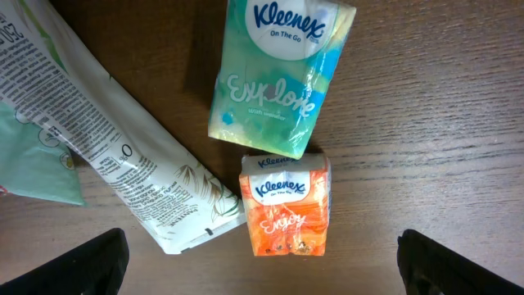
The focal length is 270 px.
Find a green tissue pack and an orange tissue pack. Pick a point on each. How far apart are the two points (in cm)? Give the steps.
Green tissue pack: pixel (282, 78), depth ≈ 11.7 cm
Orange tissue pack: pixel (285, 203), depth ≈ 16.6 cm
Gap across the image ≈ 6.6 cm
Depth gap = 16.6 − 11.7 = 4.9 cm
Distance = √(gap across the image² + depth gap²) = √(6.6² + 4.9²) = 8.2 cm
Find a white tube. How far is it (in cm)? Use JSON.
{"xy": [123, 140], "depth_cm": 13.2}
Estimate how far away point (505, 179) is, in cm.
17.0
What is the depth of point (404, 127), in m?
0.157
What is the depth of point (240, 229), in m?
0.217
